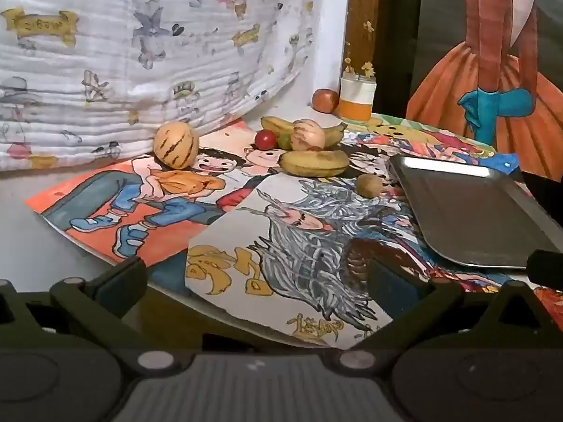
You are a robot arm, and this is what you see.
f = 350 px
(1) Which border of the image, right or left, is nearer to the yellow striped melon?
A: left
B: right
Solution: A
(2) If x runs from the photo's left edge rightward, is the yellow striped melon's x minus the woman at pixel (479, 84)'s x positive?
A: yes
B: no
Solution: B
